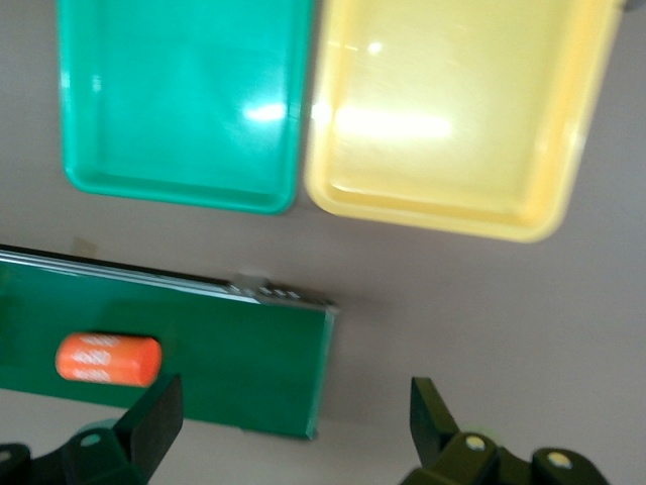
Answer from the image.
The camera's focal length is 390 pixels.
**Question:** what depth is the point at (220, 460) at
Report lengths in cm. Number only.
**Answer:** 51.3

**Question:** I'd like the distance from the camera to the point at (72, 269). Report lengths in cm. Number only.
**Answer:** 40.0

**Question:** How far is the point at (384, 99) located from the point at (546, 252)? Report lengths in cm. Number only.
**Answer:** 24.5

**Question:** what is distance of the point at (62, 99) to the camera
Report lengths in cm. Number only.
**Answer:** 40.6

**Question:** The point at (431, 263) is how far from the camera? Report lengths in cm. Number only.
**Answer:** 44.1

